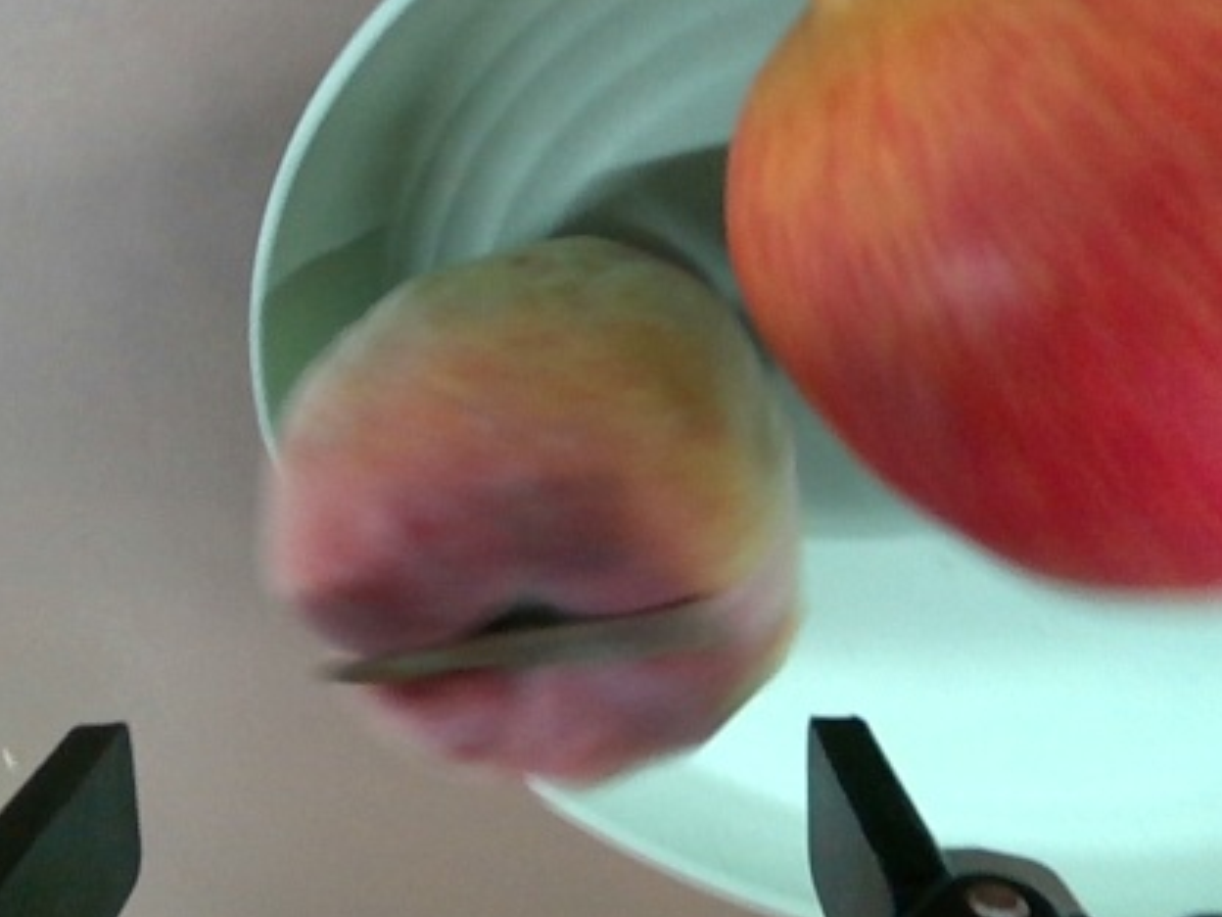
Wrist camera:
Of the pomegranate @ (1129, 177) and the peach @ (536, 501), the one nearer the lens is the pomegranate.
The span of the peach @ (536, 501) from edge to edge is 3.1 inches.
